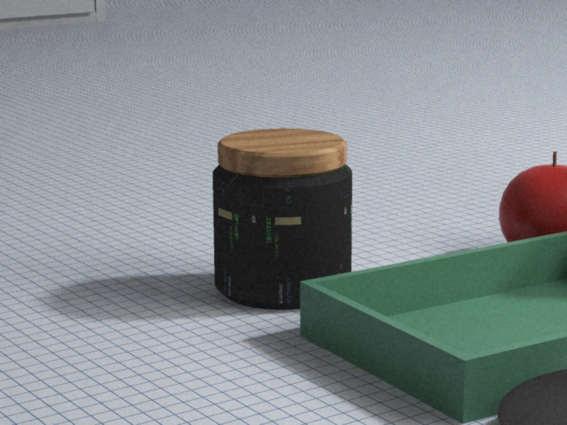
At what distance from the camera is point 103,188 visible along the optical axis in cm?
114.7

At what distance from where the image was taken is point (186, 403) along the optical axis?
69.6 cm

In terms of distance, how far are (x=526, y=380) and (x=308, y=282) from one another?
15.2 centimetres

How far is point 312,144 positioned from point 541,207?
166 millimetres

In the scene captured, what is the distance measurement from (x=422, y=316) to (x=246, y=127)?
615 millimetres

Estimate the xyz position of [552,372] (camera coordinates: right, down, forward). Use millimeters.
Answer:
(134, 79, 684)

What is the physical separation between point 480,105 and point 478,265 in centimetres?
69.8

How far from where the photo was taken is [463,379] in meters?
0.66

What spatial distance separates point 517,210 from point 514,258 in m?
0.06

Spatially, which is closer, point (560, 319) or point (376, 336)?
point (376, 336)

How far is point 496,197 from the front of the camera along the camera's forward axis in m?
1.11

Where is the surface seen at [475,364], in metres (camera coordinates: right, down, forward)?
(0.093, 0.073, 0.665)

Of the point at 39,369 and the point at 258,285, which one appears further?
the point at 258,285

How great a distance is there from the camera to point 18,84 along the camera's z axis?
5.489 feet

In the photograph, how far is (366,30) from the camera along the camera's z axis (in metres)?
2.18

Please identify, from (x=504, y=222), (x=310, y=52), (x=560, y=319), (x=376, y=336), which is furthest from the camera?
(x=310, y=52)

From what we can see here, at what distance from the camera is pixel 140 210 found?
1.07m

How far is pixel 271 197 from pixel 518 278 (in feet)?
0.56

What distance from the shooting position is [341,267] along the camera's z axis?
33.30 inches

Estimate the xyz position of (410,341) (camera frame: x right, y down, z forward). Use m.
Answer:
(0.065, 0.065, 0.698)

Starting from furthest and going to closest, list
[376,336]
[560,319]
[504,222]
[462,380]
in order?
[504,222], [560,319], [376,336], [462,380]

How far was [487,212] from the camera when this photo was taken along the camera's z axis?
1065 mm
